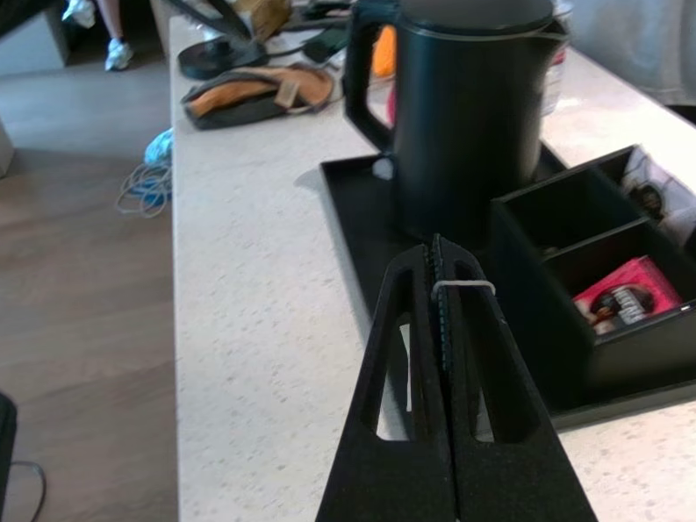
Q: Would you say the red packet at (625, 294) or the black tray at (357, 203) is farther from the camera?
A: The black tray.
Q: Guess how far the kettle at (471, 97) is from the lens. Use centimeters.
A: Roughly 43 cm.
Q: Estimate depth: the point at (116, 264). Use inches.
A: Roughly 76 in.
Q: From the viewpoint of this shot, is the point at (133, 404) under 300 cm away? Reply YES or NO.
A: YES.
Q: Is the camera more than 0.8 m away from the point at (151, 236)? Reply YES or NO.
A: YES.
